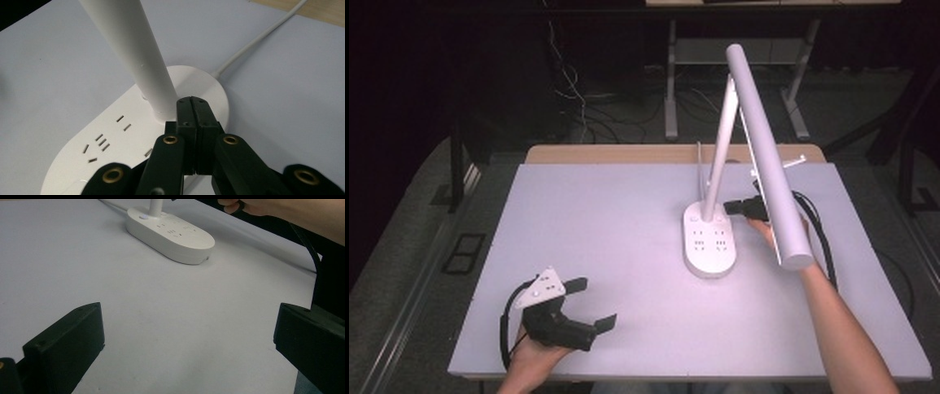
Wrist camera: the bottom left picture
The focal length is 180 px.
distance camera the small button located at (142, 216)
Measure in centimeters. It's roughly 30.8cm from the lens.
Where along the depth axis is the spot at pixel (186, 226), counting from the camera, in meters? That's 0.328m.
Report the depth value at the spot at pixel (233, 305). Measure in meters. The spot at pixel (233, 305) sits about 0.239m away.
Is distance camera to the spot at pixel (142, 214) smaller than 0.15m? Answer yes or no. no
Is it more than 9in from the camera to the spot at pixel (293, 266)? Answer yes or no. yes
